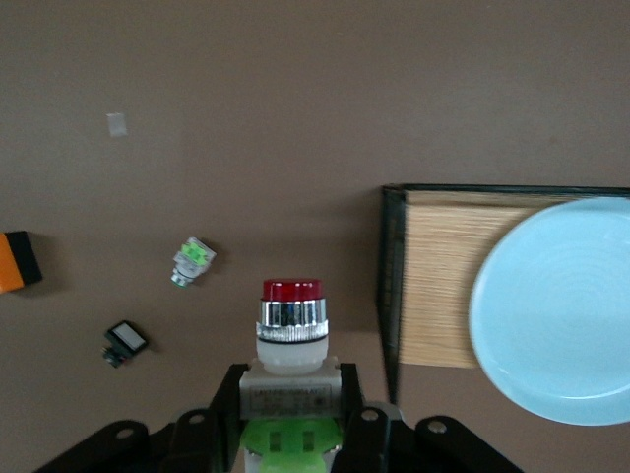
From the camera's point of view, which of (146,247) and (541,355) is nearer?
(541,355)

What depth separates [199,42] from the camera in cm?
47.5

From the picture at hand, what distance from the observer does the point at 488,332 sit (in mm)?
316

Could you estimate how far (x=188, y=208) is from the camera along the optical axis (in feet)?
1.669

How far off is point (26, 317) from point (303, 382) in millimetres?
609

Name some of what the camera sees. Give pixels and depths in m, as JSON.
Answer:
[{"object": "red button", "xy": [291, 325], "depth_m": 0.145}]

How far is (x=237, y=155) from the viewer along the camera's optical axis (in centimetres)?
49.0

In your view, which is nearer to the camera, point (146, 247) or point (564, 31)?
point (564, 31)

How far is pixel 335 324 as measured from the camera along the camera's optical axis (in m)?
0.509

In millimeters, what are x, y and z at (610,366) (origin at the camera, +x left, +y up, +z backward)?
(-245, -105, -316)

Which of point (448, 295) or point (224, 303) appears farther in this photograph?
point (224, 303)

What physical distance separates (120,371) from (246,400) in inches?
20.26

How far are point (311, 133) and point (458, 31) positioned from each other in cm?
20.6

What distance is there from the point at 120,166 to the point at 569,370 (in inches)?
21.95

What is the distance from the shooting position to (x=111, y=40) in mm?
488

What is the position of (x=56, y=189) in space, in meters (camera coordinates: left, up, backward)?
(0.365, 0.071, -0.528)

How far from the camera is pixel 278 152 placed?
0.483 m

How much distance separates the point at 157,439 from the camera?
0.115 m
